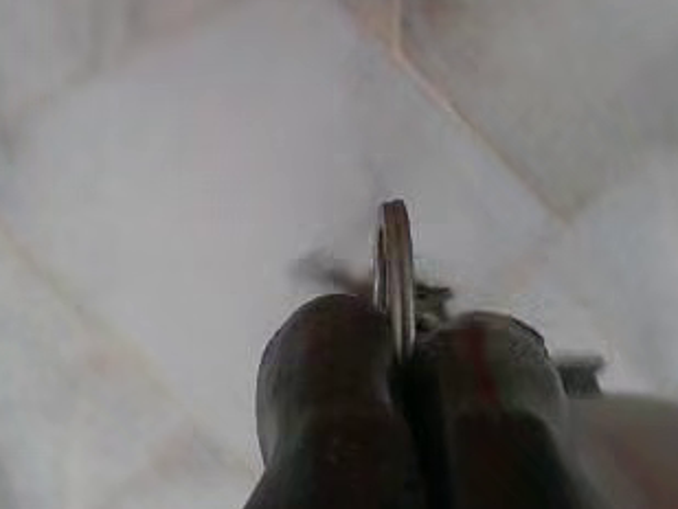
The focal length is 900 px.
| the point at (501, 330) camera depth | 9 centimeters |
| Euclidean distance the point at (108, 317) to the point at (12, 102) | 17 centimeters |
| sensor-to-point at (12, 102) distance | 65 centimeters |
| estimated 3D distance, the point at (150, 457) to the point at (191, 479) | 3 centimeters |
